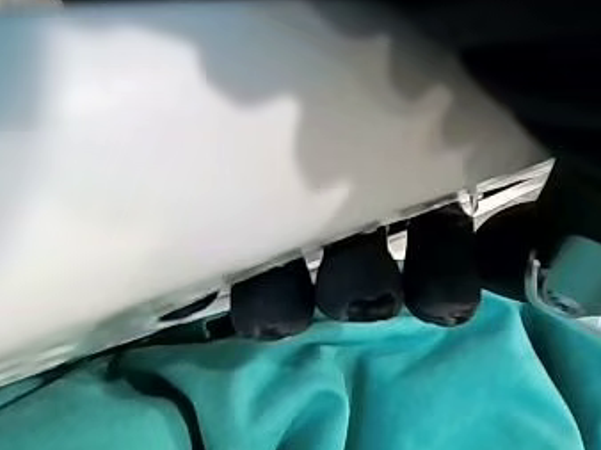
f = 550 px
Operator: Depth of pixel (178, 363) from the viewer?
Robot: Approx. 0.125 metres
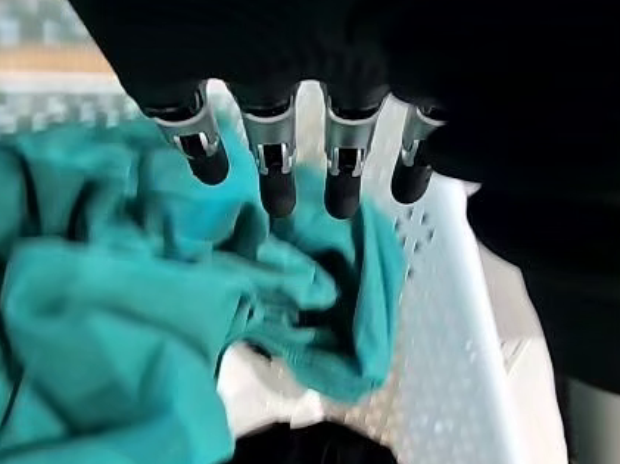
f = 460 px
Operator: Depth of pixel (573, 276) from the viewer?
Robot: Approx. 0.060 metres
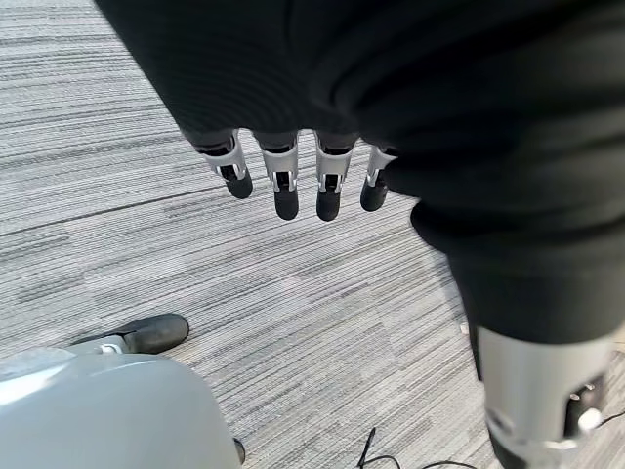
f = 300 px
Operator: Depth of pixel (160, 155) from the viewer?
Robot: Approx. 0.599 metres
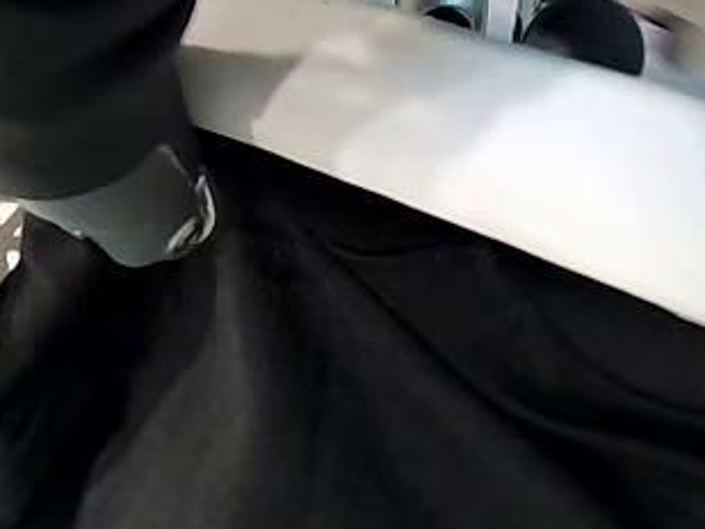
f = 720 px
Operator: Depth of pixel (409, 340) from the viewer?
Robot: Approx. 0.127 metres
